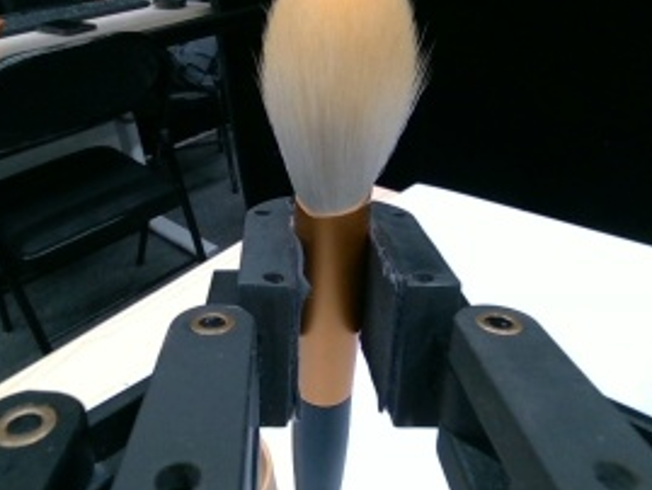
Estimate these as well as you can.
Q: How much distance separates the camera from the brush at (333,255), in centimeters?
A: Somewhere near 9.6 centimeters.
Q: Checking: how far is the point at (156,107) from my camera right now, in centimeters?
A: I'd say 114.8 centimeters.
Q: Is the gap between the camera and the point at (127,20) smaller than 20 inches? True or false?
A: false
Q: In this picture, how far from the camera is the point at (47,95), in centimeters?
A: I'd say 89.5 centimeters.
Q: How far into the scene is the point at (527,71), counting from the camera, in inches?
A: Around 34.1 inches.
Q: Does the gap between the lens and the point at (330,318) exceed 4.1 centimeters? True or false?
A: true
